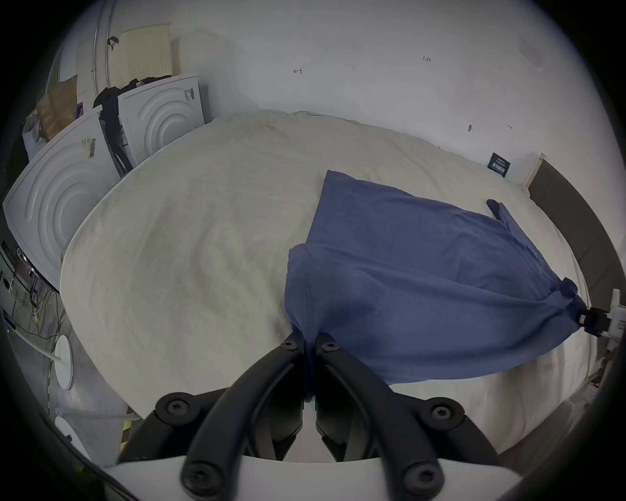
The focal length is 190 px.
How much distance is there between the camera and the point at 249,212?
0.271 metres

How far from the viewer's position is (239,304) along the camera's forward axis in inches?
7.25

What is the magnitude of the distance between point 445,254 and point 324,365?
0.778 ft

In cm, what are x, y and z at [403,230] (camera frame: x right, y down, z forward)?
(12.7, -3.0, 24.3)

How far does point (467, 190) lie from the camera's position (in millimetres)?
400

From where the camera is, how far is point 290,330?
0.561 feet

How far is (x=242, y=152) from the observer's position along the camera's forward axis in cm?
40.6

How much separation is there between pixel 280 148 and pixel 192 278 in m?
0.376

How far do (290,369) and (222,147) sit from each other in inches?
22.42

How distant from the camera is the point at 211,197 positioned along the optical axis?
0.293 meters

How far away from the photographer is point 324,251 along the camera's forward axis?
8.14 inches

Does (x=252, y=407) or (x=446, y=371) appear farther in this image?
(x=446, y=371)

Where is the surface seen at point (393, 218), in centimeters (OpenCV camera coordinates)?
(11.8, -4.9, 25.7)

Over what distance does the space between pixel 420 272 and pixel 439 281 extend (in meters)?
0.028

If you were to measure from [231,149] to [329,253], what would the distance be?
0.434 meters

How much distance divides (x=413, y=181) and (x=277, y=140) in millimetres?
379

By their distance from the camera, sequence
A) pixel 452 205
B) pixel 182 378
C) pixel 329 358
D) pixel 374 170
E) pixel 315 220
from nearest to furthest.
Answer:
pixel 329 358, pixel 182 378, pixel 315 220, pixel 452 205, pixel 374 170

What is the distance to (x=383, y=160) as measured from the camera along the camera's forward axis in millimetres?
427

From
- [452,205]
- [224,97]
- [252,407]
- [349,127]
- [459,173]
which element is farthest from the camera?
[224,97]

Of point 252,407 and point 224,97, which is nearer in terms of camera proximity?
point 252,407

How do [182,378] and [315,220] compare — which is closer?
[182,378]

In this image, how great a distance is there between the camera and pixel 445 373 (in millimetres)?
135

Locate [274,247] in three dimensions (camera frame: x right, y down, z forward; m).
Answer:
(-0.050, -0.006, 0.233)
